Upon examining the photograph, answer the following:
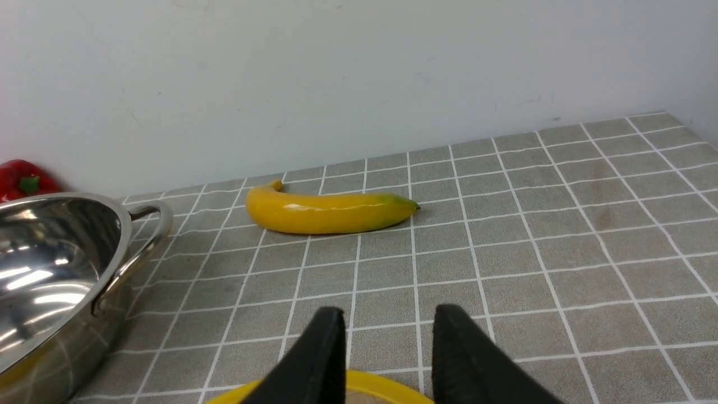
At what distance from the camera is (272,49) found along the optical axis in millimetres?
512

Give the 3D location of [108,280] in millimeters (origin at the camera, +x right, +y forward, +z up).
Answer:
(-182, 356, -48)

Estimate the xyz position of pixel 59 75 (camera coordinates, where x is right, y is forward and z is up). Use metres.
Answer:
(-0.322, 0.531, 0.141)

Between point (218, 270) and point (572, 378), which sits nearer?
point (572, 378)

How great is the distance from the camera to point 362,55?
1.688ft

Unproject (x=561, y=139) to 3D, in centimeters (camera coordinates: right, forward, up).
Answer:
(19.9, 52.8, 7.4)

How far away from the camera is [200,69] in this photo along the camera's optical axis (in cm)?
52.6

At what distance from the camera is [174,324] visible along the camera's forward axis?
0.407 metres

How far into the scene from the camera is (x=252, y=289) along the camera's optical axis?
0.424m

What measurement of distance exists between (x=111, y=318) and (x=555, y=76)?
463mm

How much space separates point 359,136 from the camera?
0.568m

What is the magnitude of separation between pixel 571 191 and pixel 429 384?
9.20 inches

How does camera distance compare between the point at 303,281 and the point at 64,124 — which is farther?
the point at 64,124

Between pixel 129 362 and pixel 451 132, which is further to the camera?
pixel 451 132

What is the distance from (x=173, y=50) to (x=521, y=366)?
0.437 meters

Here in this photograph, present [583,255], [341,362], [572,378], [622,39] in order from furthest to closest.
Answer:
[622,39], [583,255], [572,378], [341,362]

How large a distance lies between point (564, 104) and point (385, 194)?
231 mm

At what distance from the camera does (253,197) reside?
1.623 ft

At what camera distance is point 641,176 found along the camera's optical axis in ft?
1.479

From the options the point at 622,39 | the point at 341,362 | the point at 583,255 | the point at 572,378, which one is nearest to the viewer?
the point at 341,362

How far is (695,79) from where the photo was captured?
1.714 feet

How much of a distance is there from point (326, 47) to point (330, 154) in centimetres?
12.2

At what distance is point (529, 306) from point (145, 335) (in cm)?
29.3
